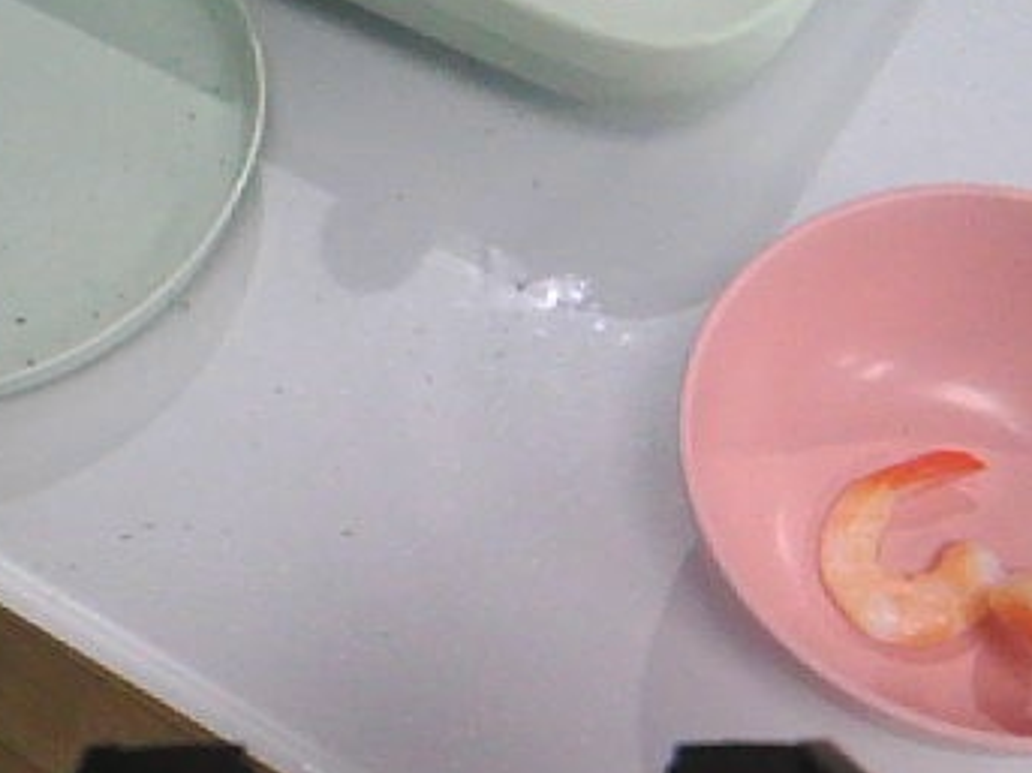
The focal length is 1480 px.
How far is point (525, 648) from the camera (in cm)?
36.5
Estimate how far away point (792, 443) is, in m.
0.371
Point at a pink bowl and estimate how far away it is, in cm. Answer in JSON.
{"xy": [1015, 326], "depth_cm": 36.5}
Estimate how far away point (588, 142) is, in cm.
43.1
